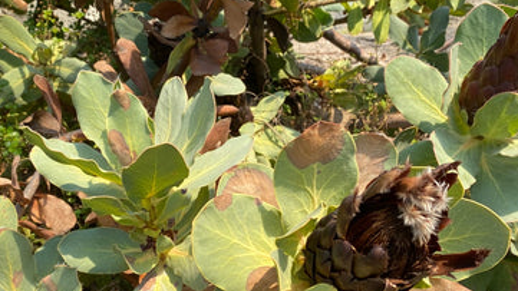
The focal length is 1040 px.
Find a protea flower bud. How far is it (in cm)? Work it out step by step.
Pixel: (386, 242)
Edges: (336, 287), (458, 164)
Span in pixels = √((458 - 336)² + (287 - 164)²) = 173 px
Real span ≈ 10.4 cm
Distance = focal length · real span / span in pixels = 1040 · 10.4 / 173 = 62.5 cm
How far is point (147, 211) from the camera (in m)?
0.736
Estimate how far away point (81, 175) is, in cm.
73.7
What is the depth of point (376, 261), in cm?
61.6
